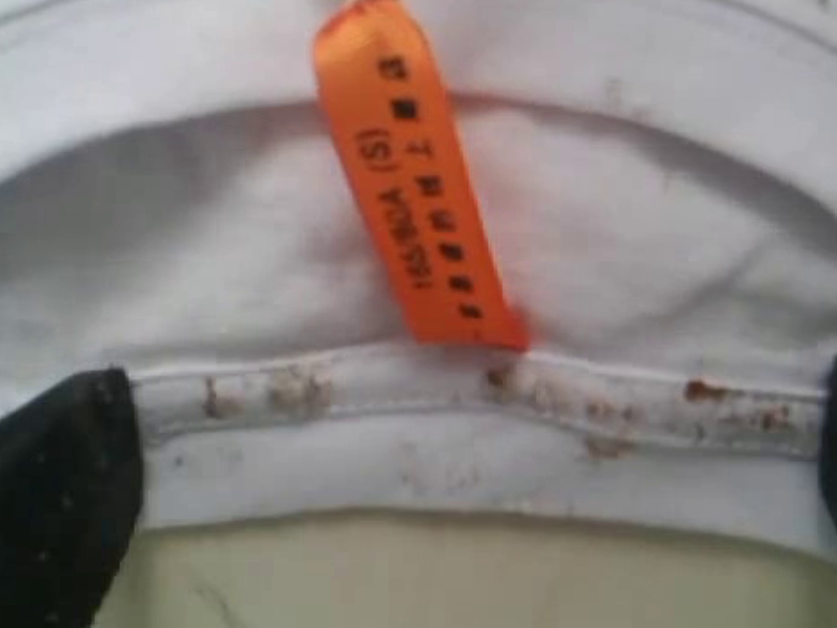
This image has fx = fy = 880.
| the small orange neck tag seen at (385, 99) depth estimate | 0.097 m |
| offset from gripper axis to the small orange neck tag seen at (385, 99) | 0.011 m to the left and 0.048 m up |
